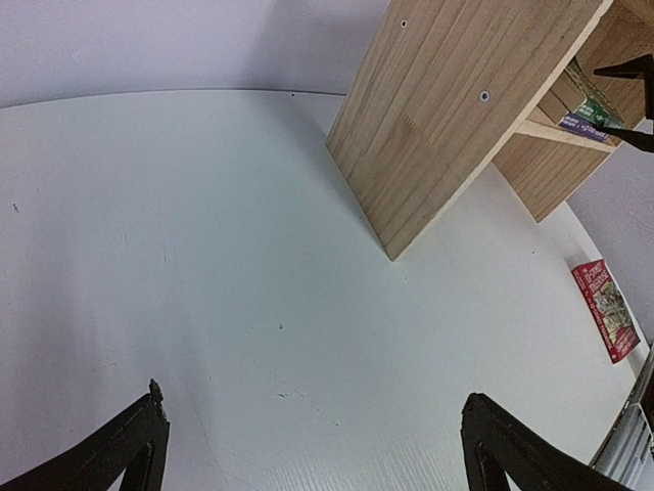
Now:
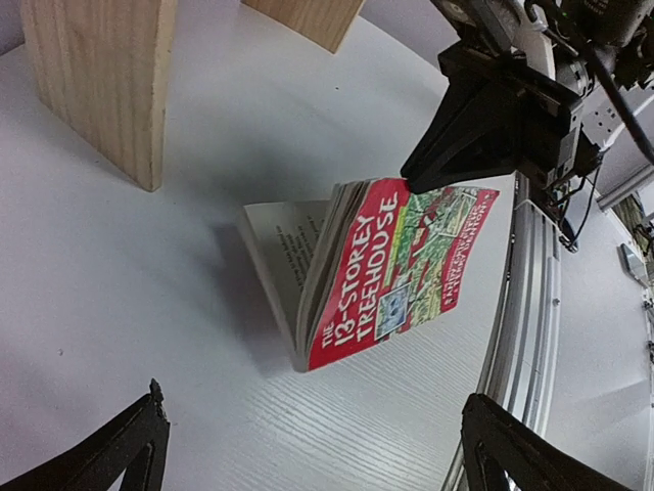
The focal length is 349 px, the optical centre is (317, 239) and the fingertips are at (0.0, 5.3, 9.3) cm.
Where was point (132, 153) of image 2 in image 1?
[398, 227]
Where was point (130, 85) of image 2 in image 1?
[434, 184]
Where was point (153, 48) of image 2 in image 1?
[470, 172]
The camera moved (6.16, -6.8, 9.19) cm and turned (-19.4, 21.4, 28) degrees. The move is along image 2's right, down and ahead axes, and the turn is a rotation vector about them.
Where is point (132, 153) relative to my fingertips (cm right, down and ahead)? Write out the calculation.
Same point in image 1: (398, 227)
Lens distortion: too large to triangulate
Depth by eye ≈ 25.3 cm
Right of the camera ≈ -15.2 cm
Down from the camera ≈ -7.0 cm
Offset = (right, down, depth) - fingertips = (-15.2, -7.0, 25.3) - (0.0, 5.3, 9.3) = (-15.2, -12.3, 16.0) cm
Between the fingers? no
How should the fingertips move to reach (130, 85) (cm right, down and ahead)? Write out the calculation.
Same point in image 1: (434, 184)
Lens distortion: too large to triangulate
Depth by eye ≈ 19.5 cm
Right of the camera ≈ -12.6 cm
Down from the camera ≈ -10.3 cm
Offset = (right, down, depth) - fingertips = (-12.6, -10.3, 19.5) - (0.0, 5.3, 9.3) = (-12.6, -15.6, 10.2) cm
Between the fingers? no
